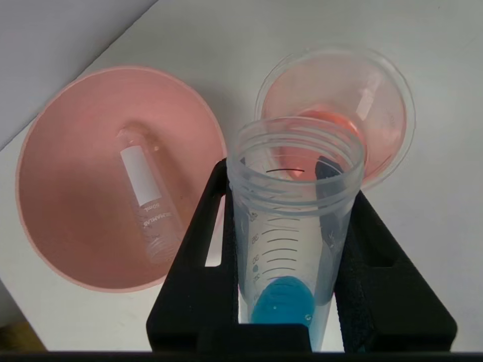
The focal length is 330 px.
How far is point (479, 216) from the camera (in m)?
0.250
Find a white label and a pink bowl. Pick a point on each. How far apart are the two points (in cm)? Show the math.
White label: pixel (139, 171), depth ≈ 23.7 cm
Pink bowl: pixel (76, 196), depth ≈ 25.4 cm
Offset across the image ≈ 5.9 cm
Depth offset = 25.4 - 23.7 = 1.7 cm
Straight-line distance = √(offset across the image² + depth offset²) = √(5.9² + 1.7²) = 6.1 cm
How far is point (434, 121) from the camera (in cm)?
26.2
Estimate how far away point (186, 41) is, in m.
0.301
